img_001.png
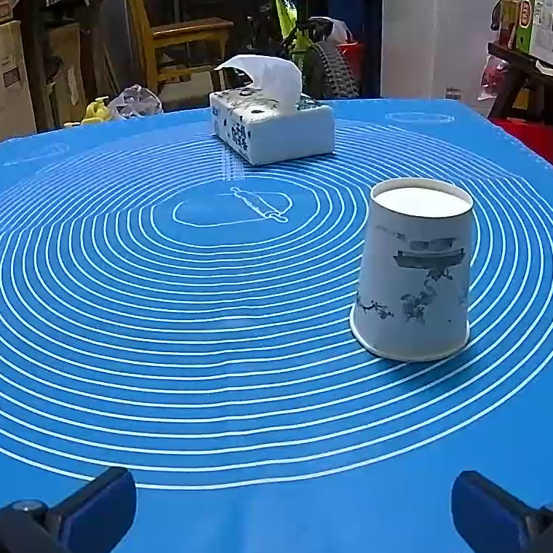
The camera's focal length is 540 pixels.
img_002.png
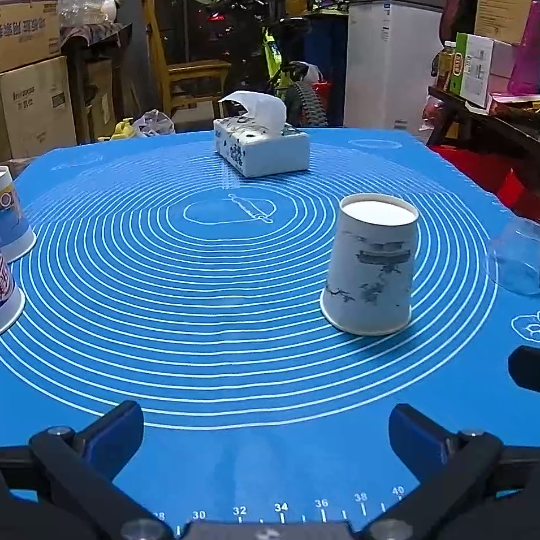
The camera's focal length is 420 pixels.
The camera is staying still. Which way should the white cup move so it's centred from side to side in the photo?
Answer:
left
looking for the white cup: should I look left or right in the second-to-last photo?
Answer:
right
